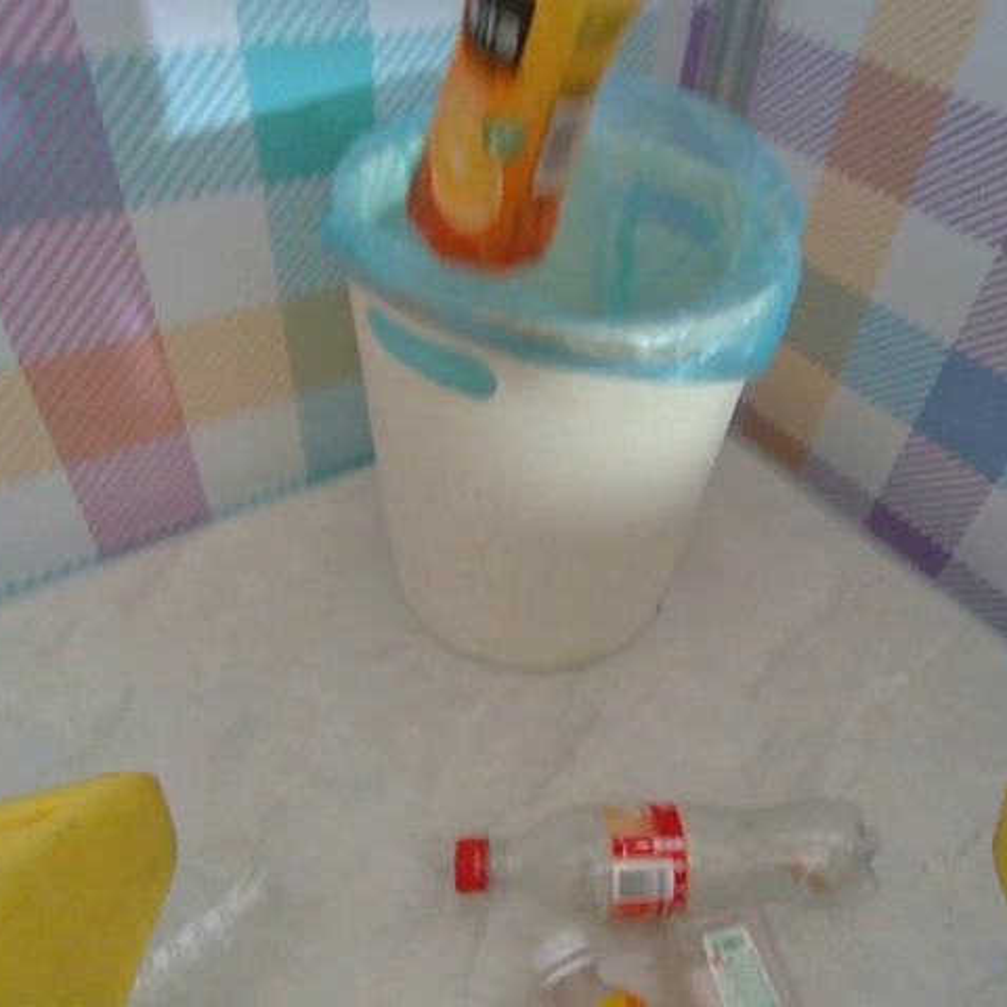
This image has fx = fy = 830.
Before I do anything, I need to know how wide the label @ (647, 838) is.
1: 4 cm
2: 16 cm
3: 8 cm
1
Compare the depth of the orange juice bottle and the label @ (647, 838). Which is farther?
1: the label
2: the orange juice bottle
1
